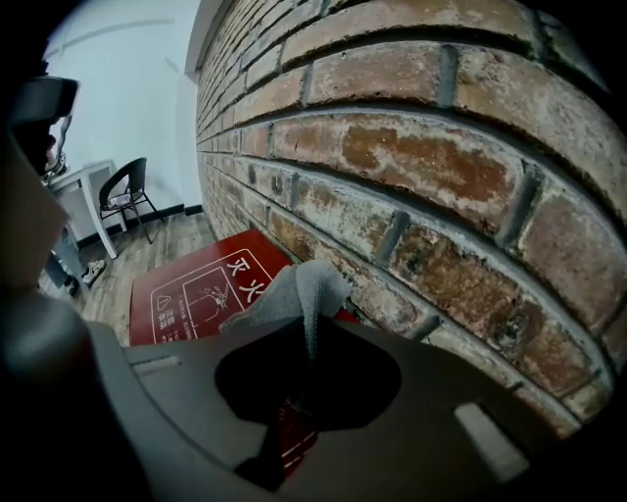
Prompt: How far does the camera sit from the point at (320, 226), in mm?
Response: 150

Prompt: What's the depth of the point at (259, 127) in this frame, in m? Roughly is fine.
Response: 0.18

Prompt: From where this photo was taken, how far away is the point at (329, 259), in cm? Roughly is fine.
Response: 16

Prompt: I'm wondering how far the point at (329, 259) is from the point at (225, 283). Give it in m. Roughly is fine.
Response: 0.11

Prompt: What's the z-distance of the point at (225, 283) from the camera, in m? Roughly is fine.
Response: 0.13

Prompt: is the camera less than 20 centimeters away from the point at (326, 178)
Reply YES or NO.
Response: YES

